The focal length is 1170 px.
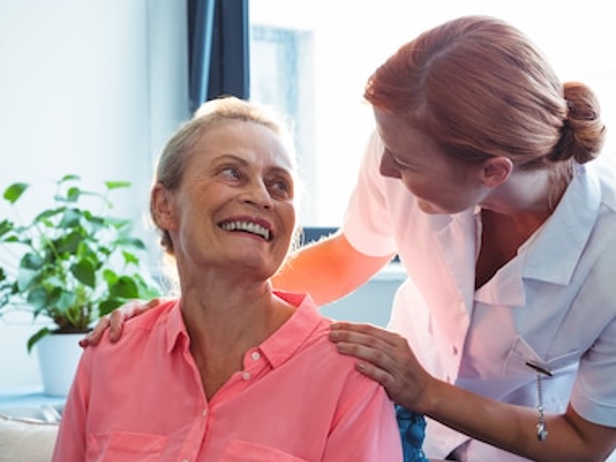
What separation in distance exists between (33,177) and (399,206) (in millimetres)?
1443

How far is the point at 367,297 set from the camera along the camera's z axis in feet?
9.02

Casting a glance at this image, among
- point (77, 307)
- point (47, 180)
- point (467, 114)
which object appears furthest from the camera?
point (47, 180)

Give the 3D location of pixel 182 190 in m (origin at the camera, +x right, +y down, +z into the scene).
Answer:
(-0.17, -0.06, 1.63)

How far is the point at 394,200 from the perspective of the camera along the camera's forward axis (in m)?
1.77

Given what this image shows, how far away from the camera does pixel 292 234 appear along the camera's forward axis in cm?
162

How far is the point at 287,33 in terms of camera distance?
3225 mm

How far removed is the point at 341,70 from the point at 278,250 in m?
1.59

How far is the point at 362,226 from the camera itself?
1.89m

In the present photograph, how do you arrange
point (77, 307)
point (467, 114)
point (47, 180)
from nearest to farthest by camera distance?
point (467, 114), point (77, 307), point (47, 180)

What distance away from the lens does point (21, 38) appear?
292 centimetres

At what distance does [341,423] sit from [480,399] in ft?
0.64

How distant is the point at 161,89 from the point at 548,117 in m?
2.01

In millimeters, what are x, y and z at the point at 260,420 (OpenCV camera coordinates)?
(-61, 241, 1494)

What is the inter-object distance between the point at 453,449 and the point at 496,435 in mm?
253

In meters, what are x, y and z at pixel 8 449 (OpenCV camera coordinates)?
(-0.48, 0.35, 1.92)

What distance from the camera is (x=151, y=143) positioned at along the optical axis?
3260mm

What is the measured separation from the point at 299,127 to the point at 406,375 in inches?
71.0

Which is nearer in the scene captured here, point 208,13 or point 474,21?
point 474,21

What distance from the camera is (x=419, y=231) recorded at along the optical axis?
1733 mm

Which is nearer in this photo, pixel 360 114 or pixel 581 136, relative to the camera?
pixel 581 136

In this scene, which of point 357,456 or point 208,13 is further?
point 208,13

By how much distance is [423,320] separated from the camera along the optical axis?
6.05 ft
